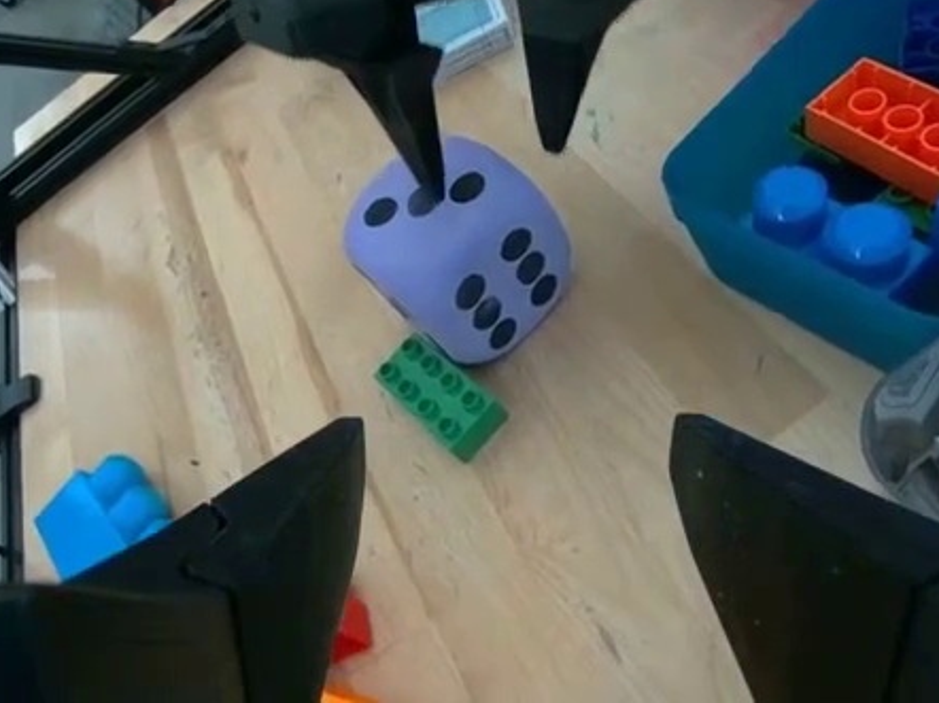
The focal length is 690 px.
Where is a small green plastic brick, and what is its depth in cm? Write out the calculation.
Location: (453, 406)
Opposite edges: (419, 419), (463, 373)
Size in pixels = sqrt((463 - 419)^2 + (419 - 373)^2) = 64 px
True size ≈ 3.0 cm
Depth = focal length * true size / size in pixels = 690 * 3.0 / 64 = 32.3 cm
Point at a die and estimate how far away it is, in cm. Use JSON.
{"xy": [462, 255], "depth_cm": 28.8}
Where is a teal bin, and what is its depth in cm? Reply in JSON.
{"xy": [697, 194], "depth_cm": 28.8}
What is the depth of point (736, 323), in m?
0.298
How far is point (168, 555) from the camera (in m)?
0.062
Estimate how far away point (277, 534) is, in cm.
6.7
